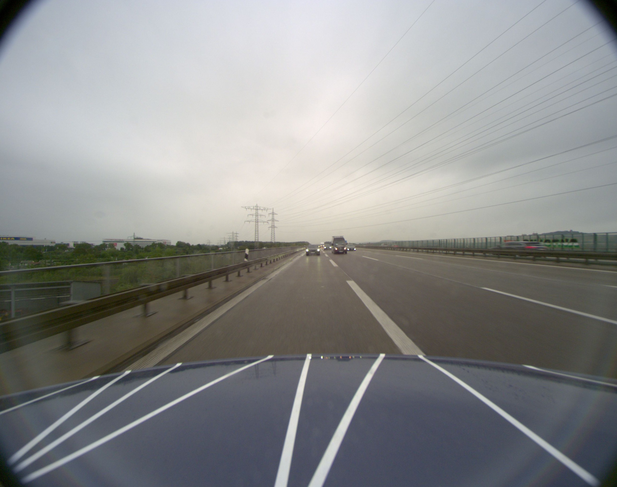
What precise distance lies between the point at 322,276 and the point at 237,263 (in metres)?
4.71

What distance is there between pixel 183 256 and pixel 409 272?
147 ft

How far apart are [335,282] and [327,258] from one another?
1463 cm

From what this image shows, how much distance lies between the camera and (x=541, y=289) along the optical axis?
7.33 metres

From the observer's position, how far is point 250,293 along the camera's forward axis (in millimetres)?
7396

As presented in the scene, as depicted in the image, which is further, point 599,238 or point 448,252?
point 599,238

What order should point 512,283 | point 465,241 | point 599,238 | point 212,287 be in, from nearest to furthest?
1. point 212,287
2. point 512,283
3. point 599,238
4. point 465,241

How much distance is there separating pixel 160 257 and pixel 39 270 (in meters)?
60.8

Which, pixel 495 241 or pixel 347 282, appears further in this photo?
pixel 495 241

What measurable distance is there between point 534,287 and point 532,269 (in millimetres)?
6787

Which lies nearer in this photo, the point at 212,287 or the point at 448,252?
the point at 212,287

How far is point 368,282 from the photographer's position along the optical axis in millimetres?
9440

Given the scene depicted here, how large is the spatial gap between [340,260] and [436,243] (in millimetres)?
52822

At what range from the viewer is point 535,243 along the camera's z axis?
3371cm

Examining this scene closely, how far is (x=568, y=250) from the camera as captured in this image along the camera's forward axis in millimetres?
15174

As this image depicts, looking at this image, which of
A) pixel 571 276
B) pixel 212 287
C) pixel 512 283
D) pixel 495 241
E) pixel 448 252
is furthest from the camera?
pixel 495 241

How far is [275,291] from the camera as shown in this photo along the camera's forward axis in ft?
24.8

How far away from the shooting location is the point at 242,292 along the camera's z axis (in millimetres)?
7465

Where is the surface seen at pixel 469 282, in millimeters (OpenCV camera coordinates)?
(6466, 1492, 8762)

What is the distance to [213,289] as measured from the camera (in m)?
7.49

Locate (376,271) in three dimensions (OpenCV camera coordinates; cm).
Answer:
(398, 152, 1296)

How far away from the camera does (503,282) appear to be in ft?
28.4

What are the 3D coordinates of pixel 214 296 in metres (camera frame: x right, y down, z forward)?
(-2.88, 1.54, 6.56)
